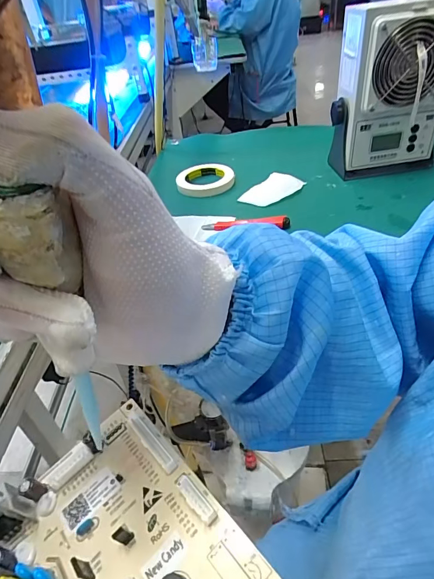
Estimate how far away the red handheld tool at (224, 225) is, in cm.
57.0
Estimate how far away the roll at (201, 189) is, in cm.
70.3
